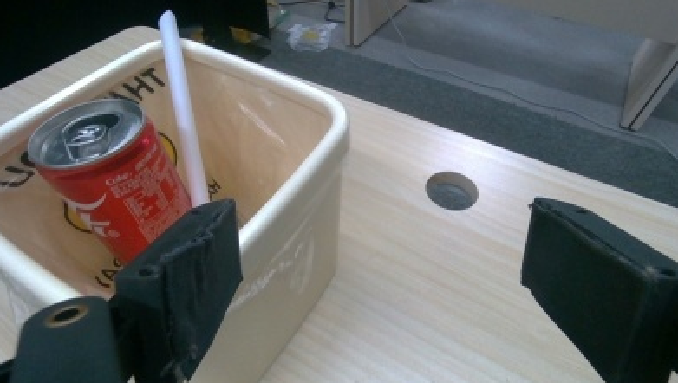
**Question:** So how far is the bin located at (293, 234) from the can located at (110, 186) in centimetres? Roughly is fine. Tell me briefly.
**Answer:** That's roughly 9 centimeters.

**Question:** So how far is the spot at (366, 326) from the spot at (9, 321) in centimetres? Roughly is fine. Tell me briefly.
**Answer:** That's roughly 27 centimeters.

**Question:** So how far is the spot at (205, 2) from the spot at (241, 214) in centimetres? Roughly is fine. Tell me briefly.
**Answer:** That's roughly 147 centimeters.

